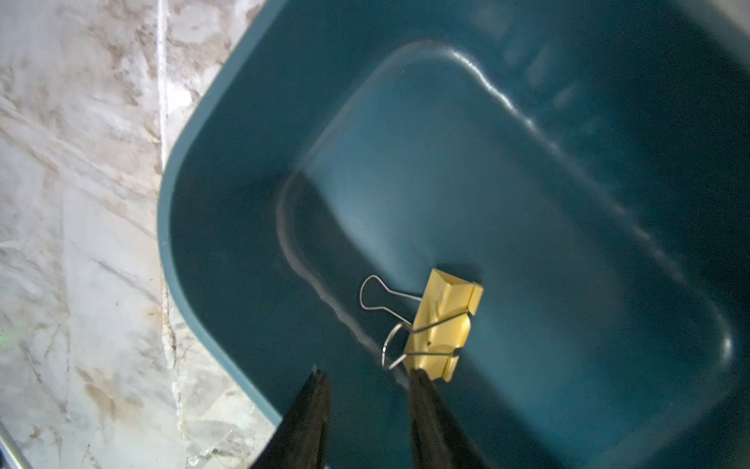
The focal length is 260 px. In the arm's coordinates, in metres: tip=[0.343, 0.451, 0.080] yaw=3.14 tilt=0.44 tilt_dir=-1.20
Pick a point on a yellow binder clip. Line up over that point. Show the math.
Yellow binder clip: pixel (438, 331)
Spot straight below the gripper: (387, 324)
Gap right in the picture ≈ 0.028 m
Gap up in the picture ≈ 0.003 m
Picture right, in the arm's axes = (cos(yaw), sin(yaw)) = (cos(3.14), sin(3.14)) = (-1.000, 0.002)
Picture up, in the arm's axes = (-sin(yaw), cos(yaw)) = (-0.002, -1.000)
Move = gap right * picture right + gap up * picture up = 0.028 * (-1.000, 0.002) + 0.003 * (-0.002, -1.000) = (-0.028, -0.003) m
Target = tip + move = (0.343, 0.451) + (-0.028, -0.003) = (0.315, 0.448) m
Distance to move = sqrt((-0.028)^2 + (-0.003)^2) = 0.028 m
Lined up before moving (within 0.02 m)? 0.028 >= 0.02, so no
